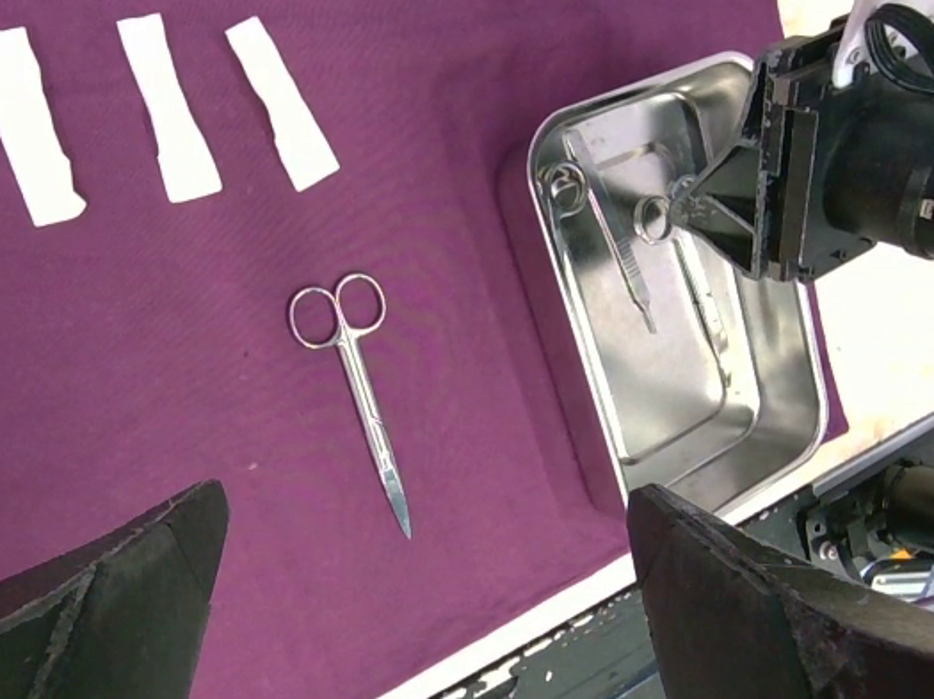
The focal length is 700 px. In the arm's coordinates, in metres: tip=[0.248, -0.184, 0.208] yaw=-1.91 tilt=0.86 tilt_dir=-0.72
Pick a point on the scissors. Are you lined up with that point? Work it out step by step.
Scissors: pixel (346, 337)
Going straight down, the gripper lands at: (270, 419)
Error right in the picture: about 0.037 m
Error up in the picture: about 0.039 m
Picture right, in the arm's axes = (cos(yaw), sin(yaw)) = (cos(-1.91), sin(-1.91)) = (-0.333, -0.943)
Picture up, in the arm's axes = (-sin(yaw), cos(yaw)) = (0.943, -0.333)
Move = error right * picture right + error up * picture up = 0.037 * (-0.333, -0.943) + 0.039 * (0.943, -0.333) = (0.024, -0.048) m
Goal = tip + move = (0.248, -0.184) + (0.024, -0.048) = (0.272, -0.232) m
Distance to move = sqrt(0.024^2 + (-0.048)^2) = 0.054 m
Lined up (within 0.02 m)? 0.054 >= 0.02, so no
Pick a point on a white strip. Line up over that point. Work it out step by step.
White strip: pixel (0, 56)
Going straight down, the gripper lands at: (270, 419)
Error right in the picture: about -0.102 m
Error up in the picture: about 0.146 m
Picture right, in the arm's axes = (cos(yaw), sin(yaw)) = (cos(-1.91), sin(-1.91)) = (-0.333, -0.943)
Picture up, in the arm's axes = (-sin(yaw), cos(yaw)) = (0.943, -0.333)
Move = error right * picture right + error up * picture up = -0.102 * (-0.333, -0.943) + 0.146 * (0.943, -0.333) = (0.172, 0.048) m
Goal = tip + move = (0.248, -0.184) + (0.172, 0.048) = (0.420, -0.136) m
Distance to move = sqrt(0.172^2 + 0.048^2) = 0.179 m
Already lined up (within 0.02 m)? 0.179 >= 0.02, so no
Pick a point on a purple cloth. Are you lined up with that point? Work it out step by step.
Purple cloth: pixel (52, 377)
Going straight down, the gripper lands at: (270, 419)
Error right in the picture: about -0.091 m
Error up in the picture: about 0.022 m
Picture right, in the arm's axes = (cos(yaw), sin(yaw)) = (cos(-1.91), sin(-1.91)) = (-0.333, -0.943)
Picture up, in the arm's axes = (-sin(yaw), cos(yaw)) = (0.943, -0.333)
Move = error right * picture right + error up * picture up = -0.091 * (-0.333, -0.943) + 0.022 * (0.943, -0.333) = (0.051, 0.078) m
Goal = tip + move = (0.248, -0.184) + (0.051, 0.078) = (0.299, -0.106) m
Distance to move = sqrt(0.051^2 + 0.078^2) = 0.093 m
Lined up (within 0.02 m)? 0.093 >= 0.02, so no
